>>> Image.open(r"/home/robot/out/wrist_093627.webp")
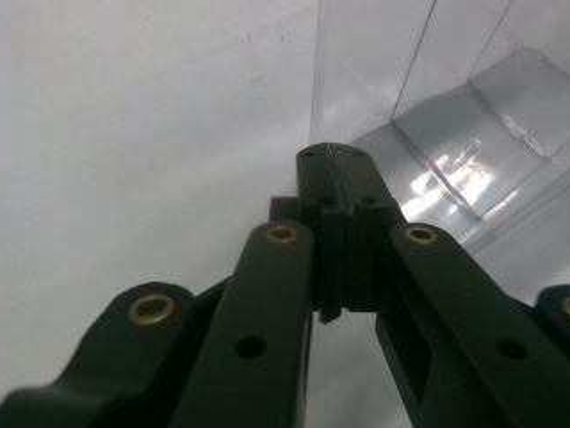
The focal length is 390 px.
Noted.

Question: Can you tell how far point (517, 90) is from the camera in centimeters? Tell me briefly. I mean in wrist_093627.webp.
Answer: Estimated at 17.0 centimeters.

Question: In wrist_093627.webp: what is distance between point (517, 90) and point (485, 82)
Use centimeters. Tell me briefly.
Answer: 1.5 centimeters

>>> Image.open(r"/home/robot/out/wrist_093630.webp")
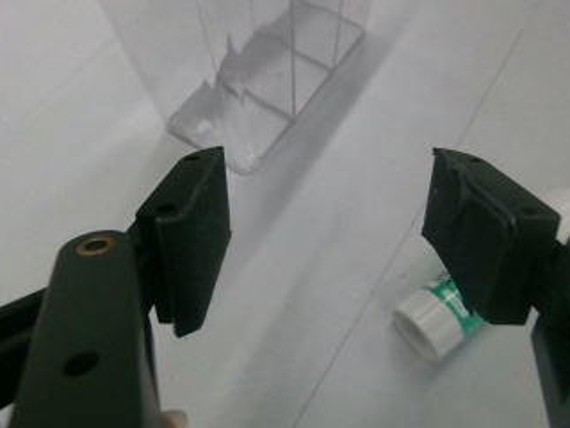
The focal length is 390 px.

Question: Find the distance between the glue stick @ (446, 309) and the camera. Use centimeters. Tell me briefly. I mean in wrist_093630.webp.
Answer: It's 14.5 centimeters away.

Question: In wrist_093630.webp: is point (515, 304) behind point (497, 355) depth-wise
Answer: No.

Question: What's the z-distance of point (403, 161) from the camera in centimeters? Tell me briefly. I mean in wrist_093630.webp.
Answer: Approximately 20.1 centimeters.

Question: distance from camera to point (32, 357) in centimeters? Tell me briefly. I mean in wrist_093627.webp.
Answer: Close to 11.4 centimeters.

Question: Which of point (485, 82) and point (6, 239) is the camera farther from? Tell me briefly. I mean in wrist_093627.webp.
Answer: My answer is point (485, 82).

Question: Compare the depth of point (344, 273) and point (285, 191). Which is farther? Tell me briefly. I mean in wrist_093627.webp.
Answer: That would be point (285, 191).

